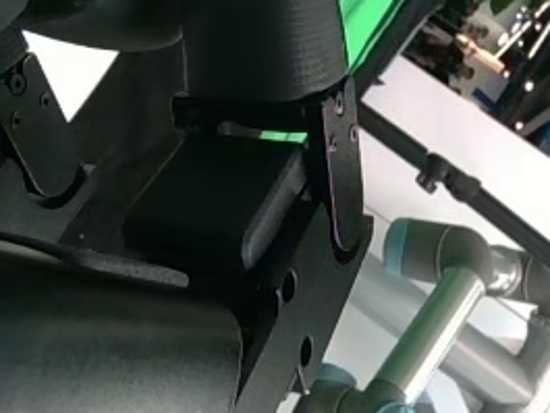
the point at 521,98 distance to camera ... 4.60 m
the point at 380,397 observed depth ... 1.29 m
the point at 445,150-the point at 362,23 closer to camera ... The point at 362,23
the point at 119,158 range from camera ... 0.90 m
